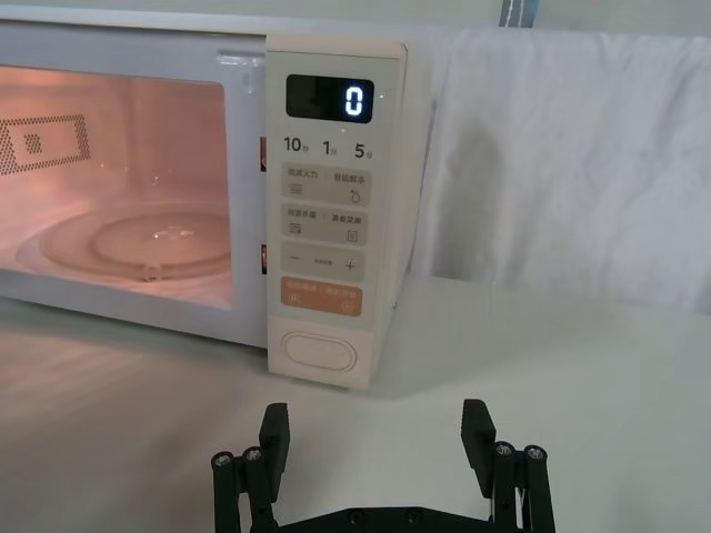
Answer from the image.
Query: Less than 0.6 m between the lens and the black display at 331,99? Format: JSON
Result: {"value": true}
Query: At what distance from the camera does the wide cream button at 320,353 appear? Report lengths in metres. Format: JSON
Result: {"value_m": 0.326}
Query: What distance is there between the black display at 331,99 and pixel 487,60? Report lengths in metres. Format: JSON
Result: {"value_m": 0.373}
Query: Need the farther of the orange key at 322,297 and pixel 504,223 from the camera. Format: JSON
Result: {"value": "pixel 504,223"}
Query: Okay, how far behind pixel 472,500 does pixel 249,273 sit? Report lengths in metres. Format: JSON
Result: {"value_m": 0.043}
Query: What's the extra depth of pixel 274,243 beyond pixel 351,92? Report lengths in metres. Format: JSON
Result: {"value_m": 0.048}
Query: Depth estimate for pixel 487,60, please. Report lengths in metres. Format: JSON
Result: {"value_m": 0.539}
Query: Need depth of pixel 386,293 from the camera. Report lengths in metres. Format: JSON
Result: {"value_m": 0.329}
